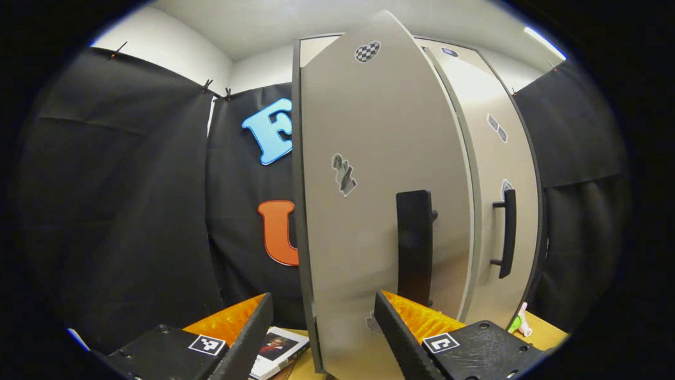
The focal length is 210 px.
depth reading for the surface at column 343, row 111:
28.8 cm
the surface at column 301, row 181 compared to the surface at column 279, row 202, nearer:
the surface at column 301, row 181
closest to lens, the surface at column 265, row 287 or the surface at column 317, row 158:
the surface at column 317, row 158
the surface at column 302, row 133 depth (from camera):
35.2 cm
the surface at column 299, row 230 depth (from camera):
32.8 cm
